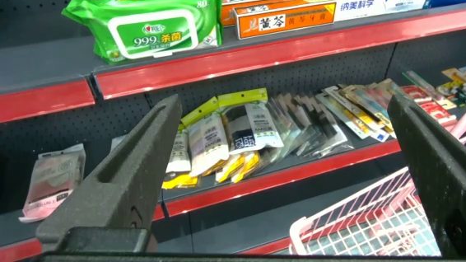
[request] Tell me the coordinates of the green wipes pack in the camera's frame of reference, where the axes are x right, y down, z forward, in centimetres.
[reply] -14.6, -13.0, 37.5
